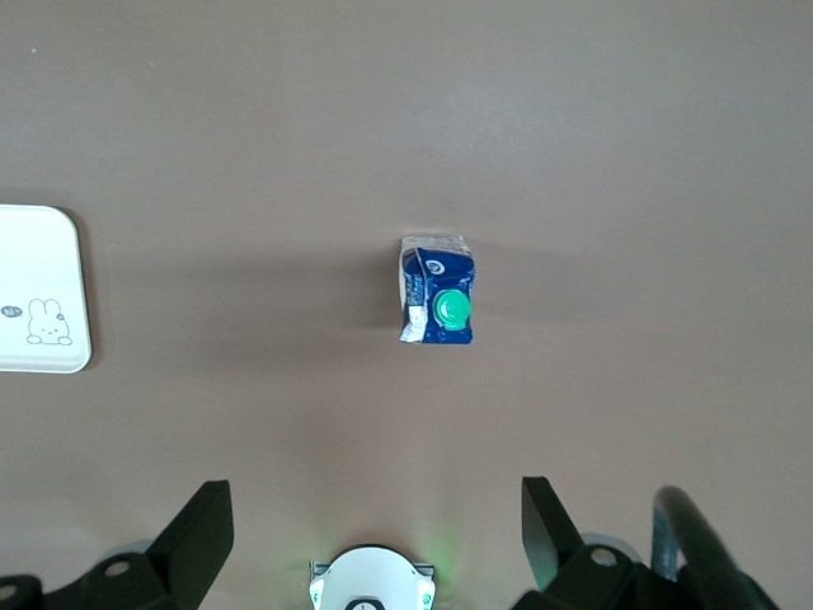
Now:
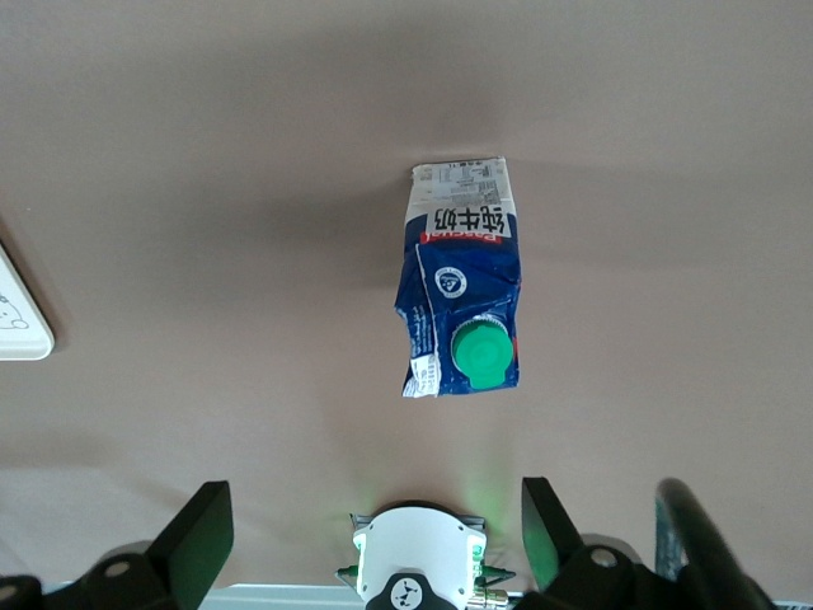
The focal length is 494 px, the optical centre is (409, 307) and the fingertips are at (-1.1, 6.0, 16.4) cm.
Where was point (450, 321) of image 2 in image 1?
[433, 289]
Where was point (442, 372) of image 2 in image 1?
[428, 319]
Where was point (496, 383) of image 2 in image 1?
[460, 327]
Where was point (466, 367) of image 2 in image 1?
[443, 314]
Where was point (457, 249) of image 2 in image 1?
[438, 254]
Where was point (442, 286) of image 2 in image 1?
[430, 268]
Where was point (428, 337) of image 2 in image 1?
[421, 293]
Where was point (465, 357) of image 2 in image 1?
[443, 306]
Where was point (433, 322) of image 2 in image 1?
[425, 283]
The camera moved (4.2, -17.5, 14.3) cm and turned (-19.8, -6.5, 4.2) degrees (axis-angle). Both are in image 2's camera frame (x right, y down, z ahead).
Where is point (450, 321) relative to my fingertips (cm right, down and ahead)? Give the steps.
Same point in image 1: (433, 289)
Lens distortion: small
Without the rotation = (433, 289) rotated by (19.8, 6.5, -4.2) degrees = (486, 103)
Parallax in y = 103 - 321 = -218 px
Pixels from centre = 103 - 307 = -204 px
Depth = (focal length * move down - pixels from centre * move ahead) / parallax = (494 * (-17.5) - (-204) * 14.3) / (-218) = (-8645 - (-2917.2)) / (-218) = -5727.8 / (-218) = 26.3 cm
Right of the camera = (x - centre x) * depth / focal length = (450 - 409) * 26.3 / 494 = 2.2 cm
Down from the camera = (y - centre y) * depth / focal length = (321 - 307) * 26.3 / 494 = 0.7 cm
From the fingertips = (right, down, depth) - fingertips = (2.2, 0.7, 26.3) - (-1.1, 6.0, 16.4) = (3.3, -5.3, 9.9) cm
If I closed now, would that point be between the fingertips? no
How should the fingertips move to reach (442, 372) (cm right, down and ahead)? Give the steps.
Same point in image 1: (428, 319)
Lens distortion: small
Without the rotation = (428, 319) rotated by (19.8, 6.5, -4.2) degrees = (482, 138)
Parallax in y = 138 - 372 = -234 px
Pixels from centre = 138 - 307 = -169 px
Depth = (focal length * move down - pixels from centre * move ahead) / parallax = (494 * (-17.5) - (-169) * 14.3) / (-234) = (-8645 - (-2416.7)) / (-234) = -6228.3 / (-234) = 26.6 cm
Right of the camera = (x - centre x) * depth / focal length = (442 - 409) * 26.6 / 494 = 1.8 cm
Down from the camera = (y - centre y) * depth / focal length = (372 - 307) * 26.6 / 494 = 3.5 cm
From the fingertips = (right, down, depth) - fingertips = (1.8, 3.5, 26.6) - (-1.1, 6.0, 16.4) = (2.9, -2.5, 10.2) cm
If I closed now, would that point be between the fingertips? no
